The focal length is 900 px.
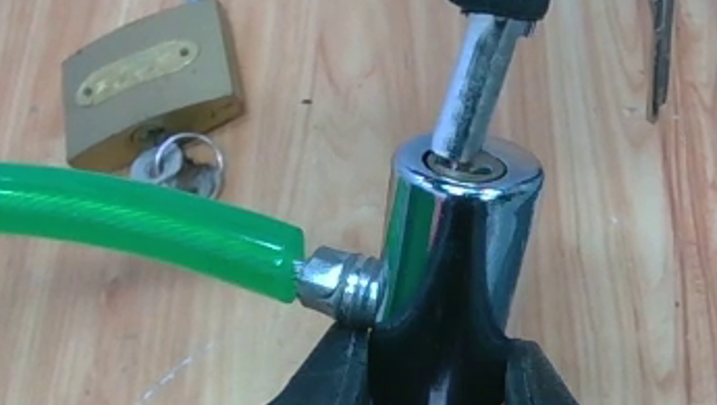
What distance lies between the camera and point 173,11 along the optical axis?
13.76 inches

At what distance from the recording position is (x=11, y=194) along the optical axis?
149 millimetres

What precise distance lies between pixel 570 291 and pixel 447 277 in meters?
0.153

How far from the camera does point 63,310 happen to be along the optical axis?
0.328 meters

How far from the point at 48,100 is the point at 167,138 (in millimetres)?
73

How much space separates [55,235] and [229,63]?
193 millimetres

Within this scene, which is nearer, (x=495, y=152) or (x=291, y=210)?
(x=495, y=152)

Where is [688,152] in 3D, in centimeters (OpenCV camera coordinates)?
(10.2, -1.5, 26.8)

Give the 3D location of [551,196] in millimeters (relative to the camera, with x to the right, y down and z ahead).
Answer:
(61, -2, 278)

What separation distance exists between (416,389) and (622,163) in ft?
0.554

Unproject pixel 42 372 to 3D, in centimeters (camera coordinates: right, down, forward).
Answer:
(-10.8, 5.9, 31.9)

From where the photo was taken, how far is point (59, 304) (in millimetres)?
329

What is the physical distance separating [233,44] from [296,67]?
1.15 inches

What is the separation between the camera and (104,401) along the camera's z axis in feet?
1.002

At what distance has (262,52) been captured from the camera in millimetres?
345

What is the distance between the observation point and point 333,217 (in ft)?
0.997

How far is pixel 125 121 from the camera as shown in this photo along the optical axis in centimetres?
32.9

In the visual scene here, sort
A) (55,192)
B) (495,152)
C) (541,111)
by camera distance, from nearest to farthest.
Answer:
1. (495,152)
2. (55,192)
3. (541,111)

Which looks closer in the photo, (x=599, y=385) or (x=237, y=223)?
(x=237, y=223)

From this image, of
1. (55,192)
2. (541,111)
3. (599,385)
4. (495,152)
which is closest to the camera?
(495,152)

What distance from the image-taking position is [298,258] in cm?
13.5

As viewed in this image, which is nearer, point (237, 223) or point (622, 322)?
point (237, 223)

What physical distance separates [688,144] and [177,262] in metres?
0.183
